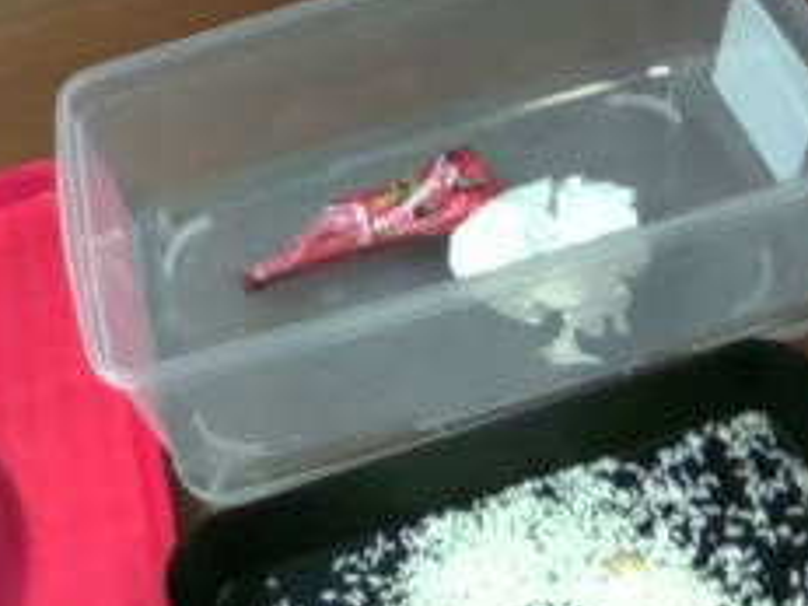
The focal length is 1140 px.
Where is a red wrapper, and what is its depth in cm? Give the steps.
Pixel: (407, 211)
Edge pixels: (242, 284), (491, 172)
Size in the image = √((491 − 242)² + (284 − 172)²) = 273 px
Actual size ≈ 13.2 cm
Distance = focal length × actual size / size in the image = 1140 × 13.2 / 273 = 55.1 cm
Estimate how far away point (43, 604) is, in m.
0.48
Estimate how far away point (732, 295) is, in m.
0.47
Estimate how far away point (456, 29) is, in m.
0.54
